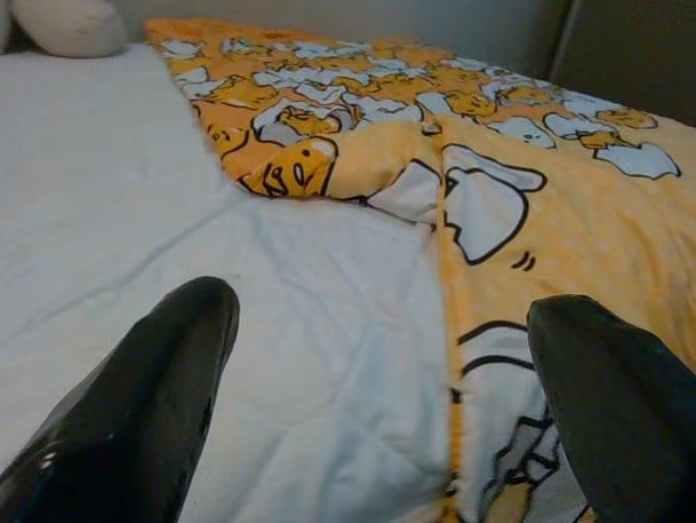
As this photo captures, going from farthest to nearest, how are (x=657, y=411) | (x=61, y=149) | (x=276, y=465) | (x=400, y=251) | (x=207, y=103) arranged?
(x=207, y=103) → (x=61, y=149) → (x=400, y=251) → (x=276, y=465) → (x=657, y=411)

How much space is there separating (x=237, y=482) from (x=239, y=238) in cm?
23.2

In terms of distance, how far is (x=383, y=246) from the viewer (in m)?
0.448

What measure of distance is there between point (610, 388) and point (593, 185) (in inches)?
18.36

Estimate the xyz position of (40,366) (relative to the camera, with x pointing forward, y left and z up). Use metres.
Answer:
(0.306, 0.205, -0.070)

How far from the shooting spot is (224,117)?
691mm

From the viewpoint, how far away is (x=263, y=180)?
525mm

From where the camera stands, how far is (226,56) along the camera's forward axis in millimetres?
1001

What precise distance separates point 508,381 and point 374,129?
332 millimetres

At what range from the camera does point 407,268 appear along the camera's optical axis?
0.424 m

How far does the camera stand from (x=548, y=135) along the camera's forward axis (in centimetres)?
71.5

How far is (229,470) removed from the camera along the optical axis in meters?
0.278

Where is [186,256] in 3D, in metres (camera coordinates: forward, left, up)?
(0.416, 0.144, 0.004)

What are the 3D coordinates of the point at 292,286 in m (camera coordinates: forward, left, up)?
(0.393, 0.047, -0.022)

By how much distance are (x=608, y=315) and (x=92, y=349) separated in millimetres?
332

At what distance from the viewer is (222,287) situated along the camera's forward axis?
0.327 ft

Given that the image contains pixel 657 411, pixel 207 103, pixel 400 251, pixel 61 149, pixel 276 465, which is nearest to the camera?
pixel 657 411

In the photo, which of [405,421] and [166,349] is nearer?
[166,349]

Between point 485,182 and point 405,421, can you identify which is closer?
point 405,421

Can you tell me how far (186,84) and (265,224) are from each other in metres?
0.508

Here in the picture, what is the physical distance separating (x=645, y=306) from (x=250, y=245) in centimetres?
36.0

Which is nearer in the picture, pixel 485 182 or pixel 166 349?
pixel 166 349

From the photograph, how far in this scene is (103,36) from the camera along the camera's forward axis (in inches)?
38.11
